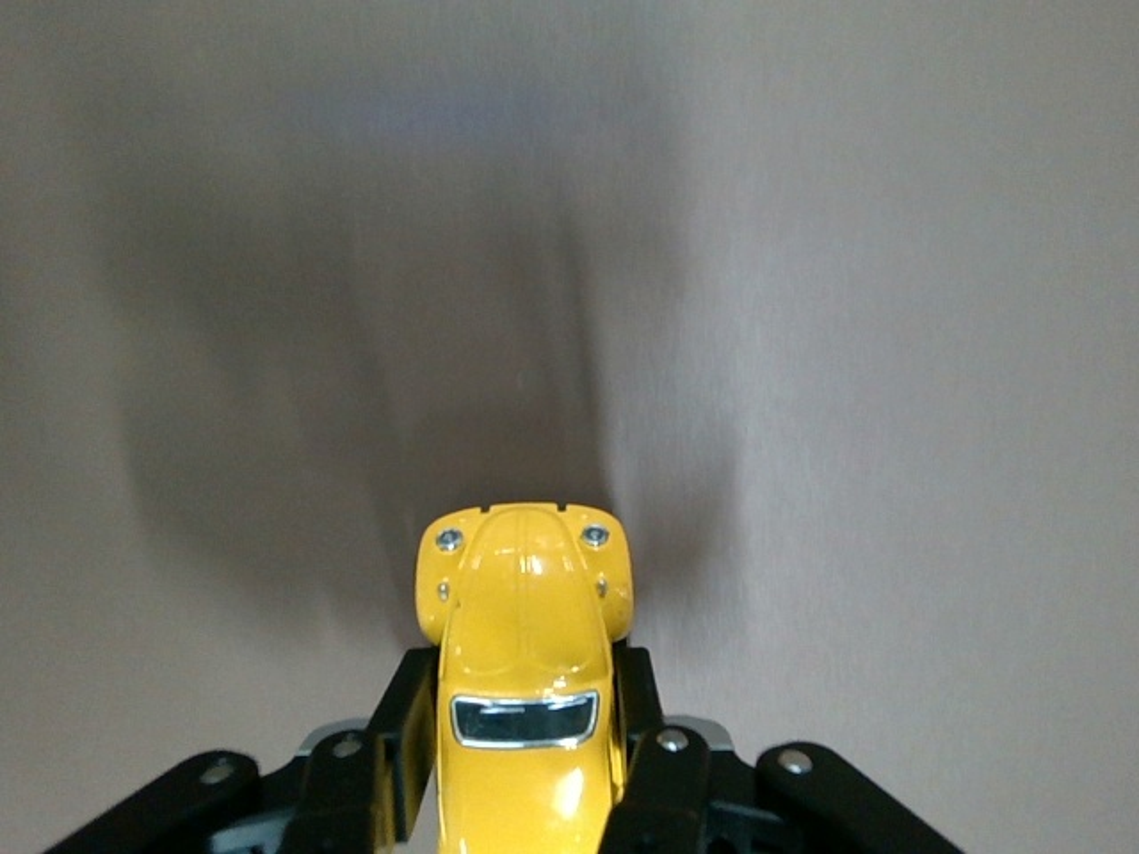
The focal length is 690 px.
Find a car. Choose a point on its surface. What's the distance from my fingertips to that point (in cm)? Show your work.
Where the fingertips would meet: pixel (528, 680), depth ≈ 16.4 cm
Car: pixel (524, 586), depth ≈ 13.9 cm
Forward = object depth − fingertip depth = 13.9 − 16.4 = -2.5 cm
Right of the fingertips ≈ 0.1 cm
Down from the fingertips ≈ -2.8 cm
Straight-line distance = √(forward² + right² + down²) = √((-2.5)² + 0.1² + (-2.8)²) = 3.8 cm
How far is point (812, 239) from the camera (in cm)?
15.4
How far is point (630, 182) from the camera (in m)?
0.151
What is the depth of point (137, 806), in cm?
9.9
